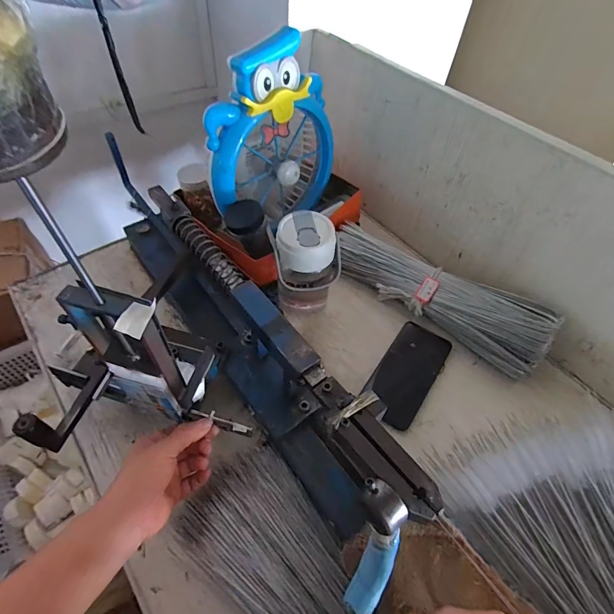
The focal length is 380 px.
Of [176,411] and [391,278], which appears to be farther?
[391,278]

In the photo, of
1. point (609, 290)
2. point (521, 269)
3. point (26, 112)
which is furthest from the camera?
point (521, 269)

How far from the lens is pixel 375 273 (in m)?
0.605

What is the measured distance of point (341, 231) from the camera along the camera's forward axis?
0.630 meters

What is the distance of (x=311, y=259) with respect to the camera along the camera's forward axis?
49.7cm

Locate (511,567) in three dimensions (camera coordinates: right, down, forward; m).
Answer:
(0.203, 0.259, 0.377)

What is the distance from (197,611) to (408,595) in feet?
0.687

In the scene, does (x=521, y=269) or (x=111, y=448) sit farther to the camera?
(x=521, y=269)

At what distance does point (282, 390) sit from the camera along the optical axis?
0.467 meters

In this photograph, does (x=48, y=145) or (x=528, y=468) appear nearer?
(x=48, y=145)

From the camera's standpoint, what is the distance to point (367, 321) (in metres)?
0.597

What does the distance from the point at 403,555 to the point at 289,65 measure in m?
0.590

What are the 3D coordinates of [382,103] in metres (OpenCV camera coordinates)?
(0.121, -0.330, 0.613)

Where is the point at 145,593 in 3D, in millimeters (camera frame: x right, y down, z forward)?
(-163, 289, 383)

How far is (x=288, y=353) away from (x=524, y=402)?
318mm

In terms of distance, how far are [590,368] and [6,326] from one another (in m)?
0.997

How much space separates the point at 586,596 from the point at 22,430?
1.813 feet

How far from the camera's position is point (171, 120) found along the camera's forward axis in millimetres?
891

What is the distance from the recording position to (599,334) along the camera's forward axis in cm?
49.7

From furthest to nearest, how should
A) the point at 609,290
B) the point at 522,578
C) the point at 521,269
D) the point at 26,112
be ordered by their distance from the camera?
the point at 521,269 > the point at 609,290 > the point at 522,578 > the point at 26,112

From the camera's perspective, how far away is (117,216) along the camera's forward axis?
101.2 cm

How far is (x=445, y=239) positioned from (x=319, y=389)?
38.9 cm

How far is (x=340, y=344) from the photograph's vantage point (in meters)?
0.572
